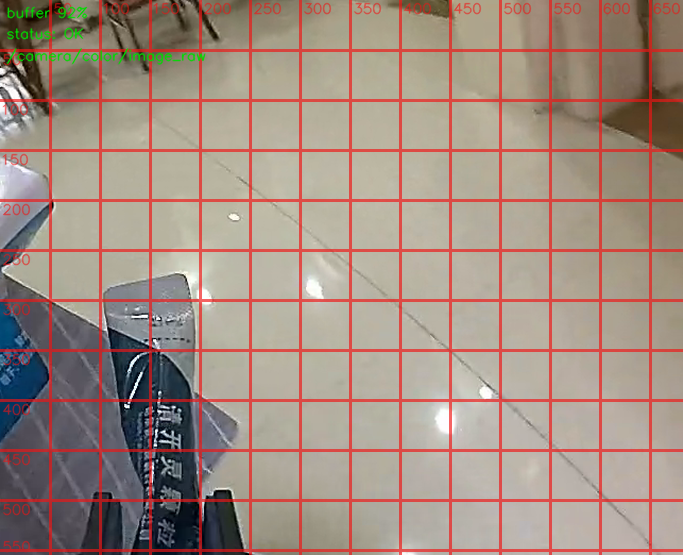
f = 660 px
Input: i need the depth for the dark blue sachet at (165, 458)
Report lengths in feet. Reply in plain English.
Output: The camera is 0.4 ft from the dark blue sachet at (165, 458).
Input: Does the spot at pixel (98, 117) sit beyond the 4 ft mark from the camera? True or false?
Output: True.
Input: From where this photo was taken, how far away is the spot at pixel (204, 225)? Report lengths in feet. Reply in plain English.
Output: I'd estimate 5.3 ft.
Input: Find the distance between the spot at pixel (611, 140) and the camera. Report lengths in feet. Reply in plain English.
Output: Around 5.0 ft.
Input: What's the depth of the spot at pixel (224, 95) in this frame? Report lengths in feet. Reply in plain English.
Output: The camera is 7.5 ft from the spot at pixel (224, 95).
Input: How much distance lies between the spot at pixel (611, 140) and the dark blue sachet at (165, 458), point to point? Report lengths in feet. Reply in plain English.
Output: About 5.4 ft.
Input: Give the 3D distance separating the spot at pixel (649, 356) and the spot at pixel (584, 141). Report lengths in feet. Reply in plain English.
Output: roughly 2.3 ft
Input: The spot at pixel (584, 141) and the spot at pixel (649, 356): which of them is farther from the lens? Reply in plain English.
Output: Farther: the spot at pixel (584, 141)
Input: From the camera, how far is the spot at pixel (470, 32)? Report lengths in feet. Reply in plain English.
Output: Looks like 5.6 ft.
